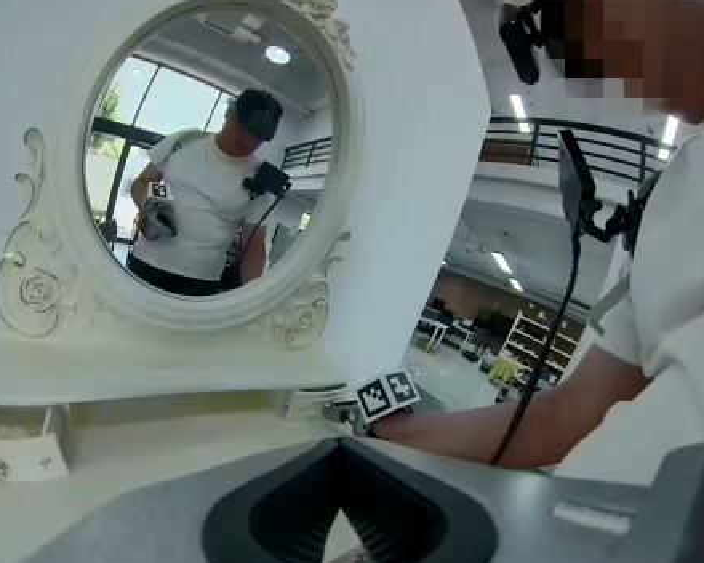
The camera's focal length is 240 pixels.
Q1. Of pixel x=469, y=354 and pixel x=210, y=362, which lies nearer to the camera?
A1. Pixel x=210, y=362.

Q2. Which object, pixel x=408, y=187 or pixel x=135, y=480, has more distance to the camera?
A2. Pixel x=408, y=187.

Q3. What distance separates pixel x=415, y=312 from the camera? Use m.
A3. Approx. 1.046 m.

